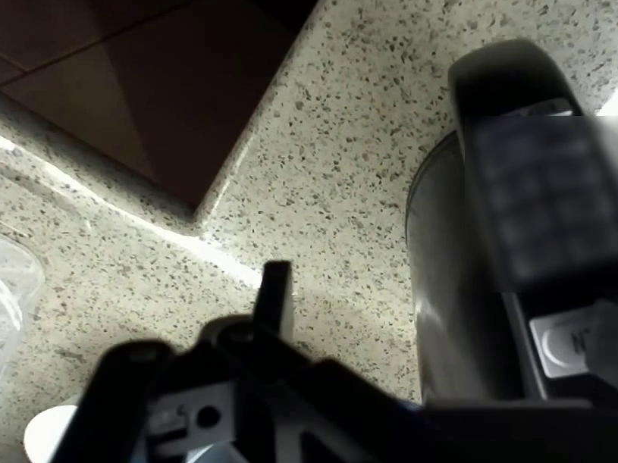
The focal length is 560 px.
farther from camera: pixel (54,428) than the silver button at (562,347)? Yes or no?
Yes.

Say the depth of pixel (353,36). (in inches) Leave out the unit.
13.1

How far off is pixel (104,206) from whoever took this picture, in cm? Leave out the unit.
42.1

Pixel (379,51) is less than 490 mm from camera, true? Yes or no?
Yes.

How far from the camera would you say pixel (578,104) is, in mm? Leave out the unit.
159

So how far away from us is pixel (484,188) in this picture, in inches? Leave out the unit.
6.2

